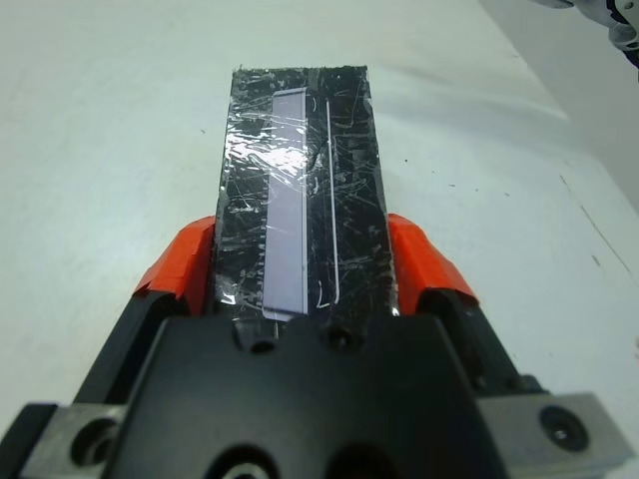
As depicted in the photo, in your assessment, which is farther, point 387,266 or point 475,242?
point 475,242

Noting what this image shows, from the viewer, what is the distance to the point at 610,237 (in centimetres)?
17.6

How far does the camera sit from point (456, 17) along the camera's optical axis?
1.363 feet

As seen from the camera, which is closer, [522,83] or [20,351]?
[20,351]

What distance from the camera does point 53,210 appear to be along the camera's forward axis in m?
0.118

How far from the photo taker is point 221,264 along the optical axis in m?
0.101

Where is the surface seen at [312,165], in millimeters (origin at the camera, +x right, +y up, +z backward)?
(4, 33, -116)

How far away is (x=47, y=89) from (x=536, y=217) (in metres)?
0.288

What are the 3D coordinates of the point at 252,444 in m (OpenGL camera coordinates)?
(-0.007, -0.027, -0.041)

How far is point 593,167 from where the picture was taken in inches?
8.86

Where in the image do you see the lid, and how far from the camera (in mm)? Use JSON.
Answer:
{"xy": [301, 215], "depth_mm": 108}

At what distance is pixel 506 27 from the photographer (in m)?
0.412

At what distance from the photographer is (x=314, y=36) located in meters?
0.278

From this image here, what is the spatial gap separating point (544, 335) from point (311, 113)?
13.5cm

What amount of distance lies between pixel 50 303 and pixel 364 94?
0.467 ft

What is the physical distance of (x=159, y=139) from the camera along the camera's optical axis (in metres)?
0.155

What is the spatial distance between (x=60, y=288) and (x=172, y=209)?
4.9cm

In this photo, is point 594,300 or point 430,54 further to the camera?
point 430,54
